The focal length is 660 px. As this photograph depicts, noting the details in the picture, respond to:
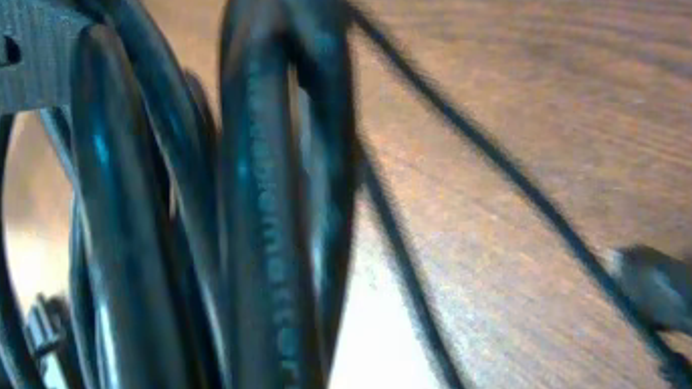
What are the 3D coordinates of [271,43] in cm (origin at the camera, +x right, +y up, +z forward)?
(-0.9, 1.8, 7.8)

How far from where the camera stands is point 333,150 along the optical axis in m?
0.083

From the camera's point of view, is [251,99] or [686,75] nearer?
[251,99]

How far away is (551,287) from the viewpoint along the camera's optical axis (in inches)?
9.89

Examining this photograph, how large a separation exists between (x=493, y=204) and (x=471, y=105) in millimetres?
50

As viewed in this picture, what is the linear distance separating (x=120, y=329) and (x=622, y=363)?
20.5cm

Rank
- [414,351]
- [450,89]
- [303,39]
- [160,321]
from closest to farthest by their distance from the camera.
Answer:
[160,321]
[303,39]
[414,351]
[450,89]

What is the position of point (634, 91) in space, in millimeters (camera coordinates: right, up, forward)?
(101, 37, 252)

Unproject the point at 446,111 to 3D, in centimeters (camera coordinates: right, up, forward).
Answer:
(4.5, 3.8, 31.1)

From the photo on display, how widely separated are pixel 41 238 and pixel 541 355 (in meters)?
0.554

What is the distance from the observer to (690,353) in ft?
0.705

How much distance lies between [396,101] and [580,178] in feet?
0.353

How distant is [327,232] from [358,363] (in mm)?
233

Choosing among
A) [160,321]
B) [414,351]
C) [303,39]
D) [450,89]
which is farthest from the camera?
[450,89]

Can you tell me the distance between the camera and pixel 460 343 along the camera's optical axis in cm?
27.0

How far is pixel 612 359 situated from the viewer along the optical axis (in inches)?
9.04

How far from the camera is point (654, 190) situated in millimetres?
237

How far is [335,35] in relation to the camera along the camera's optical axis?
0.268 ft

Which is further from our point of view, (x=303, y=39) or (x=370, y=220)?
(x=370, y=220)

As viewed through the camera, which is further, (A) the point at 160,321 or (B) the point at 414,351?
(B) the point at 414,351

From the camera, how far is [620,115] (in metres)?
0.253

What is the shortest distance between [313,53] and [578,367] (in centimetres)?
19.2

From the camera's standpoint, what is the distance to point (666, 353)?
0.215m
